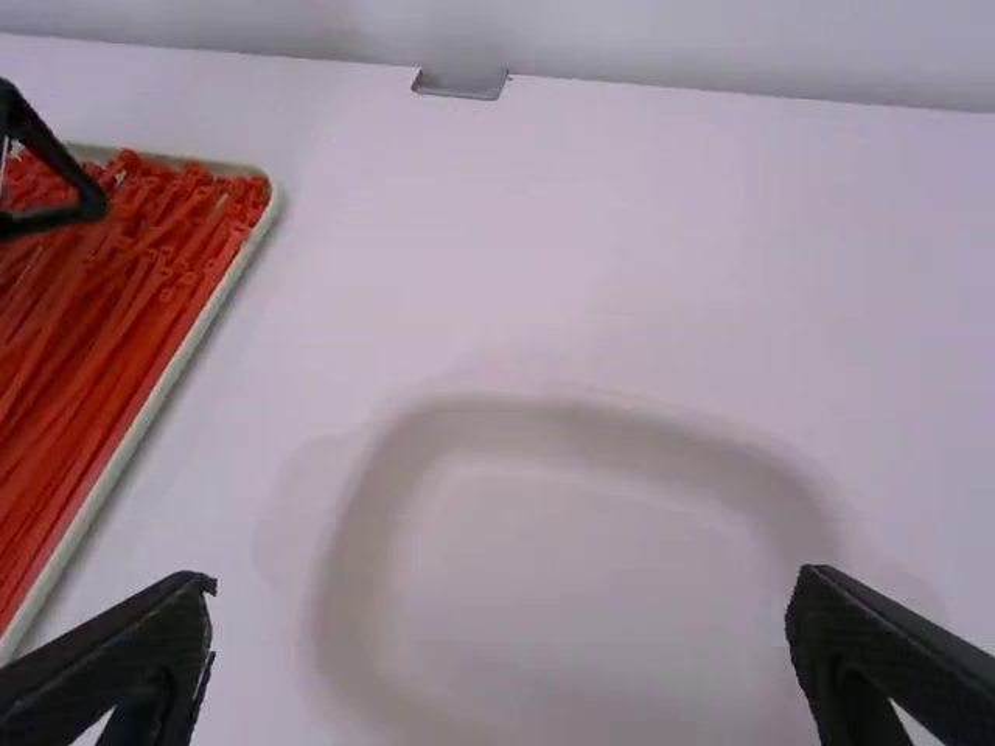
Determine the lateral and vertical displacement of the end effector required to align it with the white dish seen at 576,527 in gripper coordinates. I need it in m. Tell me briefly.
Shift 0.031 meters to the right and 0.096 meters down.
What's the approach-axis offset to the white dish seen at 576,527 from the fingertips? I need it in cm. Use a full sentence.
Depth-wise, along the approach, the white dish seen at 576,527 lies in front of the fingers by 13.5 centimeters.
